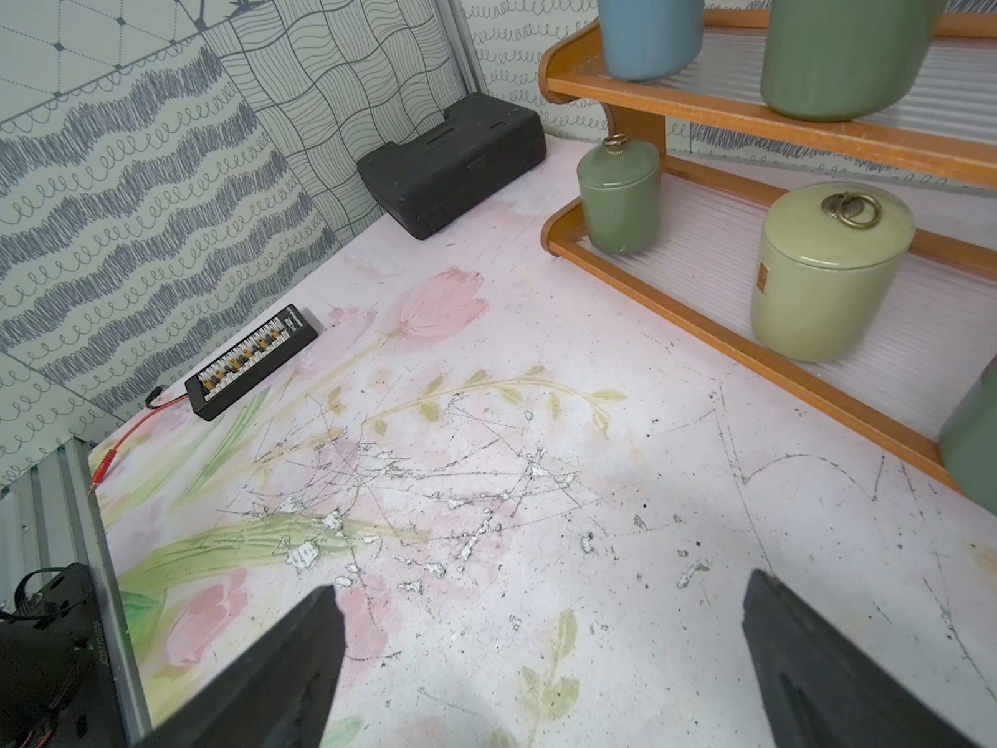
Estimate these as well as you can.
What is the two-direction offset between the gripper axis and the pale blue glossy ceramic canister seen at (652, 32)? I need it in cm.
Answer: In the gripper frame, pointing the fingers straight at the pale blue glossy ceramic canister seen at (652, 32) calls for a shift of 7.5 centimeters to the right and 15.1 centimeters up.
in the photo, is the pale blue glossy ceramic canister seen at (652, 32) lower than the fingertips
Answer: No.
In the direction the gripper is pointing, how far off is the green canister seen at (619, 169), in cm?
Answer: The green canister seen at (619, 169) is 33.7 centimeters ahead.
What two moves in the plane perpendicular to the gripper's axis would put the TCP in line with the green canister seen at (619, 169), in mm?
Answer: To center the green canister seen at (619, 169) on the tool axis, the gripper moves 65 millimeters to the right and 67 millimeters up.
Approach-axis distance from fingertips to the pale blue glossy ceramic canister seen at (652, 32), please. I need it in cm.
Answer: Close to 29.5 centimeters.
